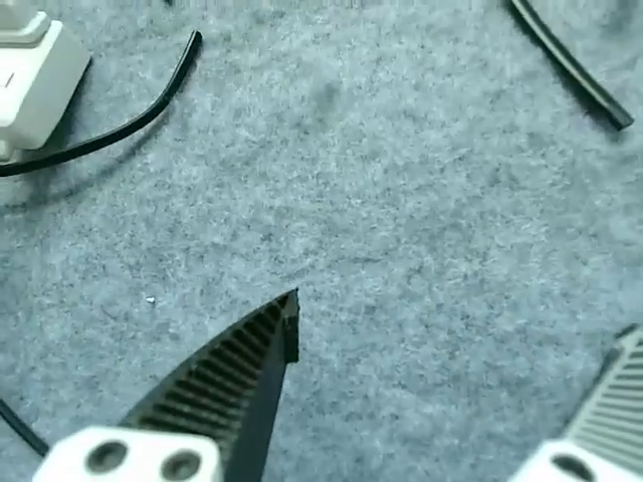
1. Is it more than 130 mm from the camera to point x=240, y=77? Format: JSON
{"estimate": true}
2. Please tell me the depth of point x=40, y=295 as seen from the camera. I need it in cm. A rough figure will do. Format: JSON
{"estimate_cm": 18}
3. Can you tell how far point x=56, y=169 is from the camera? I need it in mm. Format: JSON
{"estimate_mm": 184}
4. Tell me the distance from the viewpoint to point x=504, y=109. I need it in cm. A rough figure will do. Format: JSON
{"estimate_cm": 14}
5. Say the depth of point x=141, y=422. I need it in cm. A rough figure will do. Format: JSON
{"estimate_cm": 8}
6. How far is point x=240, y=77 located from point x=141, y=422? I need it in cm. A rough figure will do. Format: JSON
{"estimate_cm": 13}
